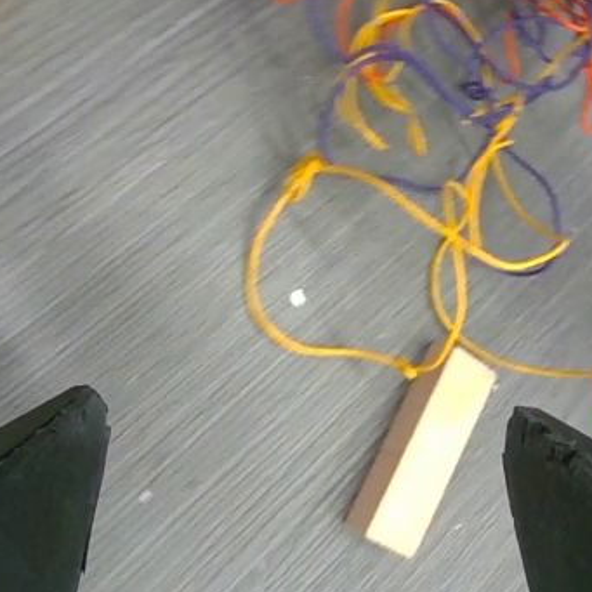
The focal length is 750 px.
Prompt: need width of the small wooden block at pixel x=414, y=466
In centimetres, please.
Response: Something like 2.7 centimetres.

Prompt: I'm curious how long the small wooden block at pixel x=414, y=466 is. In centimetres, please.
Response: Probably 7.5 centimetres.

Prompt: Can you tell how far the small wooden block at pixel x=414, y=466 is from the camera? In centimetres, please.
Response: Maybe 26.6 centimetres.

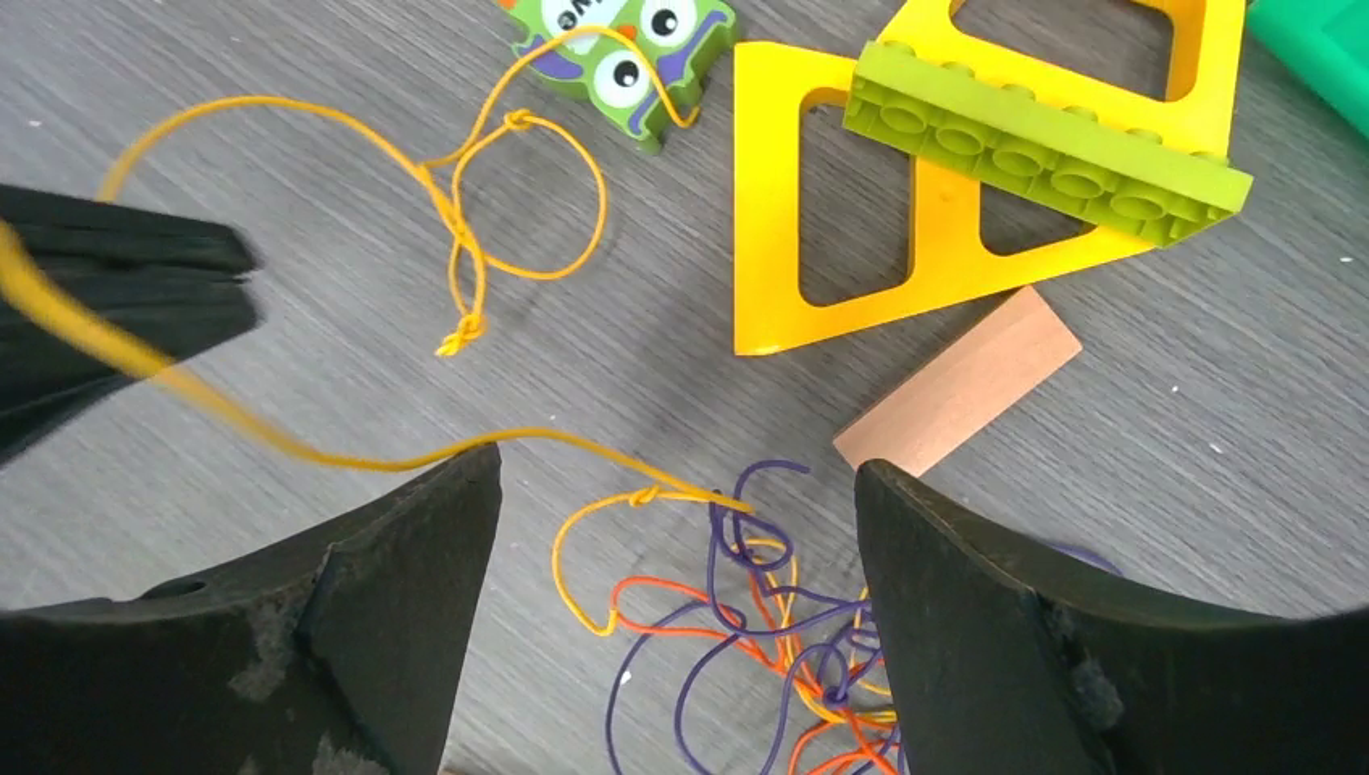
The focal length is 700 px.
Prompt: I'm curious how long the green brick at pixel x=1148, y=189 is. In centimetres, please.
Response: Probably 9.6 centimetres.

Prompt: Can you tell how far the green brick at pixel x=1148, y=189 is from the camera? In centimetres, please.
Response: Maybe 17.0 centimetres.

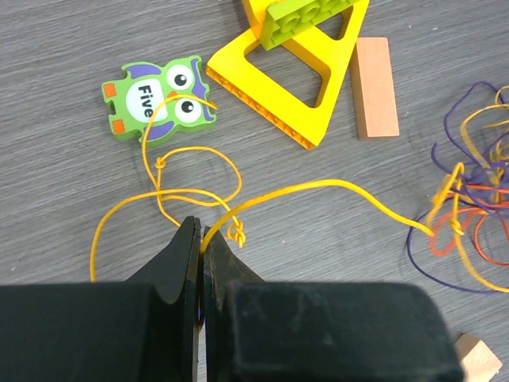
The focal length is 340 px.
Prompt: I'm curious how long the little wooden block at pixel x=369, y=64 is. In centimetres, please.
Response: Probably 7.5 centimetres.

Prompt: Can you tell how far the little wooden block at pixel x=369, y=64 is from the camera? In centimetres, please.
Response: Maybe 25.1 centimetres.

